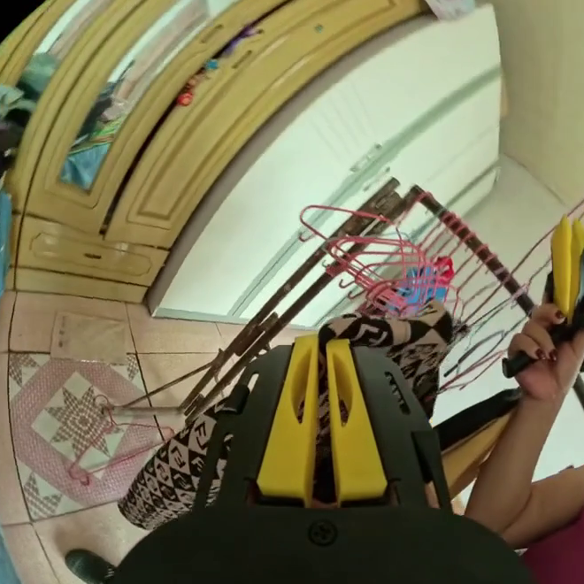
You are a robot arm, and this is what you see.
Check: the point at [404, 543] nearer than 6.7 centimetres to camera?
Yes.
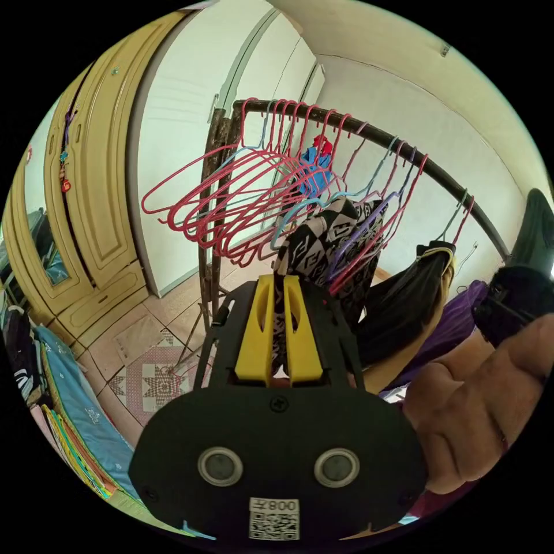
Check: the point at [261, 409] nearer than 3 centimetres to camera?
No.
